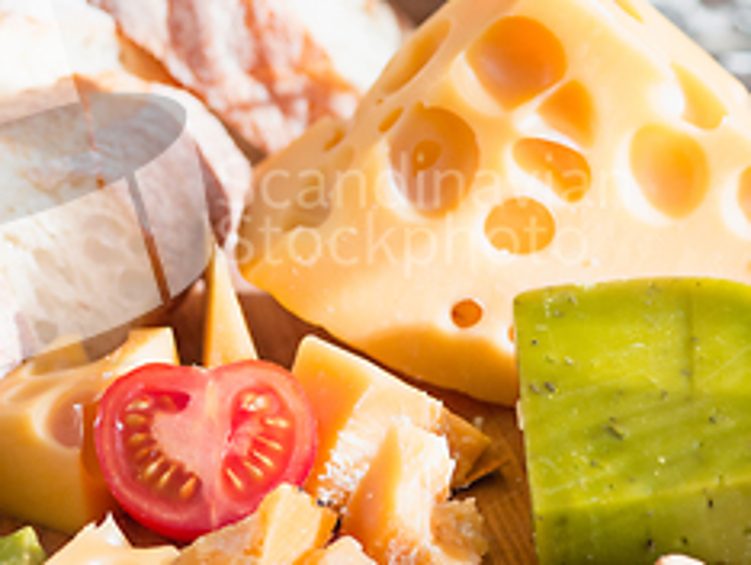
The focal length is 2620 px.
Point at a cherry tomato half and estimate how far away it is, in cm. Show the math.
Pixel: (203, 441)
Edges: (101, 463), (316, 422)
Span in pixels = sqrt((316 - 101)^2 + (463 - 422)^2) = 219 px
Physical span: about 3.5 cm
Depth = focal length * physical span / span in pixels = 2620 * 3.5 / 219 = 41.9 cm
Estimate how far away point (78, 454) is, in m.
0.422
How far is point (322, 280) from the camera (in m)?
0.449
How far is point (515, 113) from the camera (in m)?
0.441
